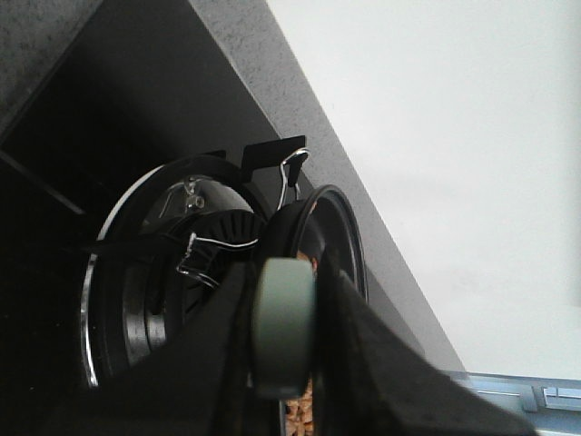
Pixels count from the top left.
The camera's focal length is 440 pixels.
Judging by eye, the spot at (65, 188) is 0.21 m from the camera.
The spot at (43, 74) appears at a camera distance of 0.21 m.
Along the camera's viewing axis, the spot at (277, 252) is 0.19 m out.
Between the spot at (296, 241) and the spot at (500, 189), the lens is nearest to the spot at (296, 241).
